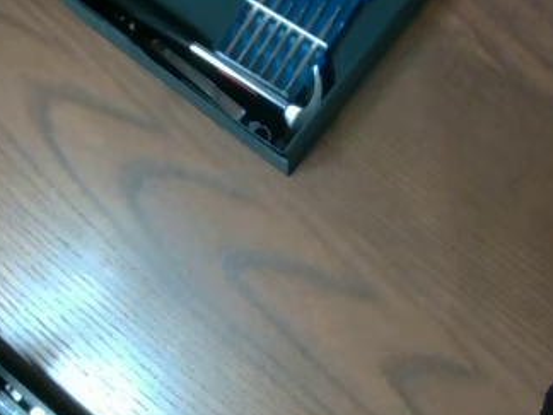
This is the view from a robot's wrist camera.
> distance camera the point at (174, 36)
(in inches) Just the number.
15.5
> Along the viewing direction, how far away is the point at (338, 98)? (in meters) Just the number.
0.367
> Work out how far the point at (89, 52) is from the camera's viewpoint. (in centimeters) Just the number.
41.6
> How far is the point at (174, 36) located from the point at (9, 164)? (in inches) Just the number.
6.4
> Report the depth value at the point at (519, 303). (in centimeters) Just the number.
40.0
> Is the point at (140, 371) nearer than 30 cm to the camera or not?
no
